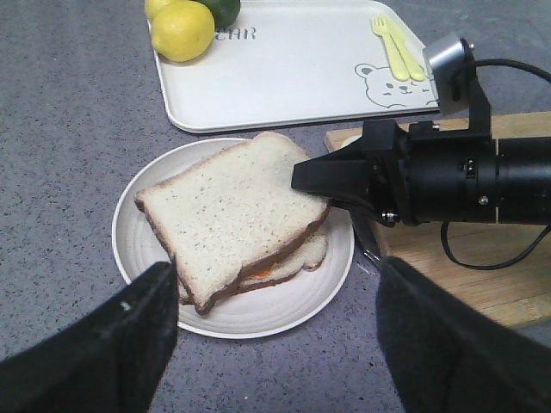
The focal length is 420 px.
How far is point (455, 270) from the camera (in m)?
0.363
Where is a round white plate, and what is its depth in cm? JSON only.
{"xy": [270, 310], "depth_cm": 32.7}
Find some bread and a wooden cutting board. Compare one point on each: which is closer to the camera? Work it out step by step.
Bread: at (228, 217), depth ≈ 32.3 cm
Wooden cutting board: at (513, 294), depth ≈ 35.6 cm
Depths: 32.3 < 35.6
Closer: bread
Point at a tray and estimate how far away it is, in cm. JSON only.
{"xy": [286, 66], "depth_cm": 55.1}
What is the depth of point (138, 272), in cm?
32.4
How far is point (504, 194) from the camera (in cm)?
24.9
